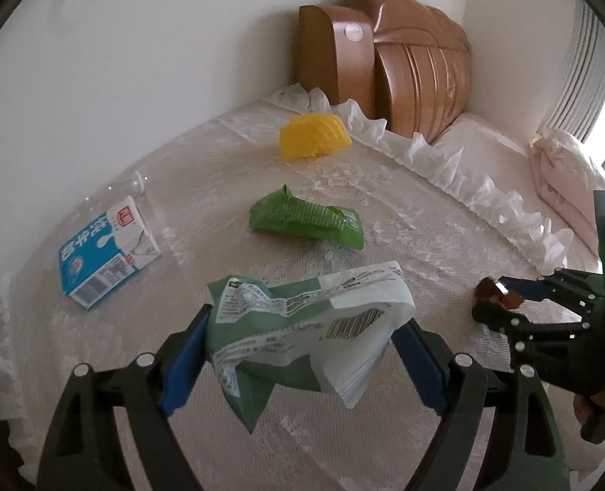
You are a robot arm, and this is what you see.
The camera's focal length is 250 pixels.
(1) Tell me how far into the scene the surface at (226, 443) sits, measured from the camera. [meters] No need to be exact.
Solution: about 0.13m
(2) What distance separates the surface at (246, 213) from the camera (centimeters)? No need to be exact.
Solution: about 24cm
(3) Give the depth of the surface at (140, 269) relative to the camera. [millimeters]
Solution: about 203mm
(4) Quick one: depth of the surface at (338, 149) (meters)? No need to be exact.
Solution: about 0.29m
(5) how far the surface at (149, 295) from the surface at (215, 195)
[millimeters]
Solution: about 128mm
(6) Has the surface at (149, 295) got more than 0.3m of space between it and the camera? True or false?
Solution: false
